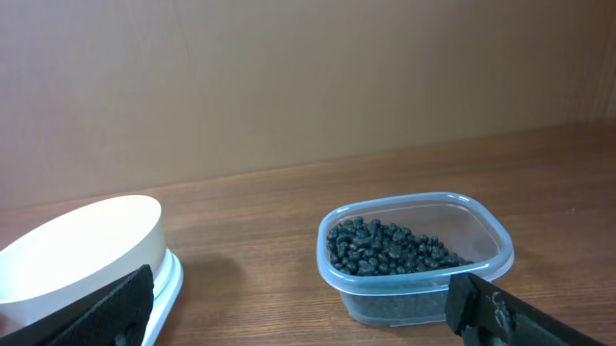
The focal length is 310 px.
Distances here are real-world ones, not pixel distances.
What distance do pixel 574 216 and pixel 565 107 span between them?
12.53 inches

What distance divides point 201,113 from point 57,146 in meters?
0.325

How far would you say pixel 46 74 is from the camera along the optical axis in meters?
0.580

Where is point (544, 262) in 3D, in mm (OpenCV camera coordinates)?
(240, 91, 309)

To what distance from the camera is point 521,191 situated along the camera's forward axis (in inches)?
16.60

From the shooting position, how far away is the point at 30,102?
605 mm

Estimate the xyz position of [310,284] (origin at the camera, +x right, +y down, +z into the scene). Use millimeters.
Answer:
(6, 123, 340)

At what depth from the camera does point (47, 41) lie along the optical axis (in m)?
0.554

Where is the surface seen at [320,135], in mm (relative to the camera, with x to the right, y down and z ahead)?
(32, -73, 612)

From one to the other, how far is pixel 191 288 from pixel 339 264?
0.200 metres

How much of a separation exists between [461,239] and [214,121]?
47.7 centimetres

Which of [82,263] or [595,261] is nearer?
[595,261]

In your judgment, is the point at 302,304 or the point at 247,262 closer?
the point at 302,304

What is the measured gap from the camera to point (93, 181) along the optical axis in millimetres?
678

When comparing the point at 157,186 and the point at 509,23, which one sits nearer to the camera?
the point at 509,23

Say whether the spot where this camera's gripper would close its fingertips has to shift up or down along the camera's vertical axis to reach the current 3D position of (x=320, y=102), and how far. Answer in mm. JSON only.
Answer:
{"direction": "up", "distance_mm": 166}

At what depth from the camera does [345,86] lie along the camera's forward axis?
0.569 m

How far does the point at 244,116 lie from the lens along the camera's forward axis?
0.603 m

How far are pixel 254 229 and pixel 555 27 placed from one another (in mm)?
590

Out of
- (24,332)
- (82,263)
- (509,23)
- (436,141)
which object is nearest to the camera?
(24,332)

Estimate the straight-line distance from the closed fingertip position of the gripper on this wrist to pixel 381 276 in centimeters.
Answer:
15.9

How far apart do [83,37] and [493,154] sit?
2.448 feet

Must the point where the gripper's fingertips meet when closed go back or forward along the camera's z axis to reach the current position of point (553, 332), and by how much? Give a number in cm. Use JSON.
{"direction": "back", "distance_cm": 3.4}

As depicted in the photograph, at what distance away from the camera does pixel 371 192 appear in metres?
0.489

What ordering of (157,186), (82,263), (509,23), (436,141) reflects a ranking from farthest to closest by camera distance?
(157,186) > (436,141) > (509,23) > (82,263)

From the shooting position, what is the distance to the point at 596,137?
0.518 metres

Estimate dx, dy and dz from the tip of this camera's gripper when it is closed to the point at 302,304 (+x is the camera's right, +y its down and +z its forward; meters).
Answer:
(-0.002, 0.100, 0.223)
